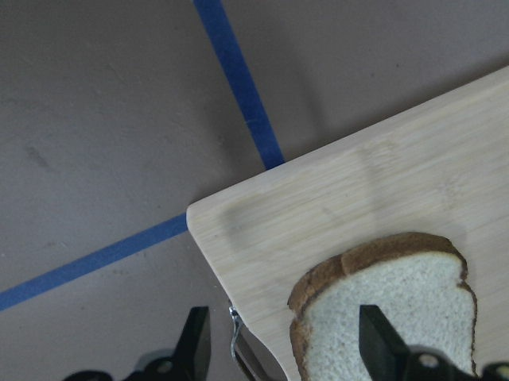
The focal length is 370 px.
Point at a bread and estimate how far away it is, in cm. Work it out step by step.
Pixel: (410, 274)
Endpoints: (294, 313), (474, 300)
Apparent size = √((474 − 294)² + (313 − 300)²) = 180 px
Physical size ≈ 9.8 cm
Depth = focal length × physical size / apparent size = 370 × 9.8 / 180 = 20.1 cm
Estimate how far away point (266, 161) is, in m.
0.17
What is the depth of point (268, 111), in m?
0.16
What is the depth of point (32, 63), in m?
0.14
